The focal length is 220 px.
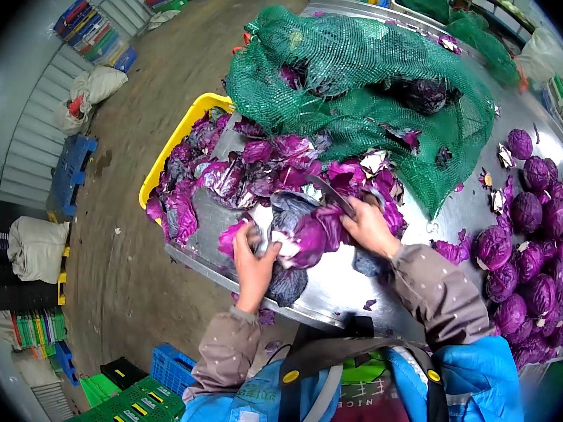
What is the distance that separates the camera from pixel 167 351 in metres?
1.165

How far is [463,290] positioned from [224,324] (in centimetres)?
37.4

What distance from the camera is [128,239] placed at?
1.483 metres

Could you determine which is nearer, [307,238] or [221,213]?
[307,238]

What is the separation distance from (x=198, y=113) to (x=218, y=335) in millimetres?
885

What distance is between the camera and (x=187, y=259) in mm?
461

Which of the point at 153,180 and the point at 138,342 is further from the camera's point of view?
the point at 138,342

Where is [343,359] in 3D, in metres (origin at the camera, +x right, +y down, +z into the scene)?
(0.074, 0.175, 0.204)

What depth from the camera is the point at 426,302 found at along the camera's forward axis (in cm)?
24.8

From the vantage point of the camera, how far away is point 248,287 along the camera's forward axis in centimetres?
33.3

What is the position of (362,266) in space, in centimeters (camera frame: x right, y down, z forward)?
(15.5, 10.6, 38.5)

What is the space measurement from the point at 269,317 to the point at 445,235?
111.1 cm

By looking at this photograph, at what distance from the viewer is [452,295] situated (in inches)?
8.66

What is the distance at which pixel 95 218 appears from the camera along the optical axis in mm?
1624

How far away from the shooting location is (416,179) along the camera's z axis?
15.28 inches

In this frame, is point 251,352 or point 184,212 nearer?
point 251,352

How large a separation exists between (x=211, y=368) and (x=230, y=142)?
50.1 centimetres

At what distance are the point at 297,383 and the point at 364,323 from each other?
197 mm

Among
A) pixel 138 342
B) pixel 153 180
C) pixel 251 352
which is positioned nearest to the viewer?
pixel 251 352

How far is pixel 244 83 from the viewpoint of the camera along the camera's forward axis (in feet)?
1.221

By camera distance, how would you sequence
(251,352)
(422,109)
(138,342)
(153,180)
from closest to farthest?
(251,352), (422,109), (153,180), (138,342)

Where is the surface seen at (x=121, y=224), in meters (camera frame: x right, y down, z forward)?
(-1.443, 0.110, 1.555)

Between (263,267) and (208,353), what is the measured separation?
179mm
